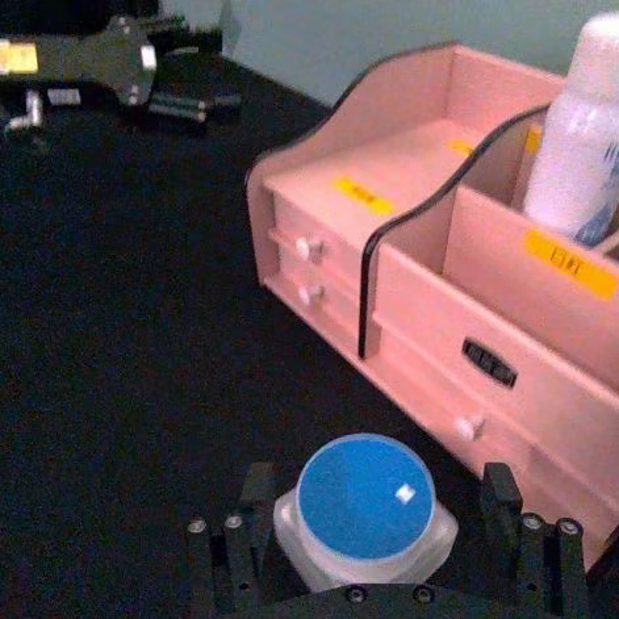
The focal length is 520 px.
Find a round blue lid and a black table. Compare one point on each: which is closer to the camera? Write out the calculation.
Round blue lid: pixel (367, 510), depth ≈ 19.7 cm
Black table: pixel (96, 342), depth ≈ 33.6 cm
Compare the depths: 19.7 < 33.6
Closer: round blue lid
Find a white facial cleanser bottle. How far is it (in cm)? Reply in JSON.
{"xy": [590, 125], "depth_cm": 22.2}
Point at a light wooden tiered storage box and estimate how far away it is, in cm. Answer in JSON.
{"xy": [568, 347], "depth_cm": 26.8}
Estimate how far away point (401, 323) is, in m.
0.28
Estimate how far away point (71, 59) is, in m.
0.33
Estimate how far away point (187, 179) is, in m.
0.50
